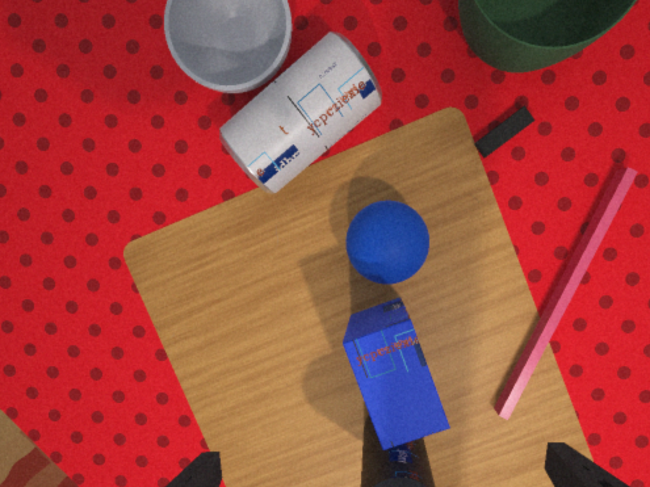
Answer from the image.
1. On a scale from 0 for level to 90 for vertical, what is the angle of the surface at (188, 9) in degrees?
around 65°
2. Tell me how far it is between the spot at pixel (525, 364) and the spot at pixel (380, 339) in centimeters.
around 16.5 cm
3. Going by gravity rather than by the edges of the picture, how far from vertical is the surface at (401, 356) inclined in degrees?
around 90°
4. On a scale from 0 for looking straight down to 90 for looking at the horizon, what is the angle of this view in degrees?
around 6°
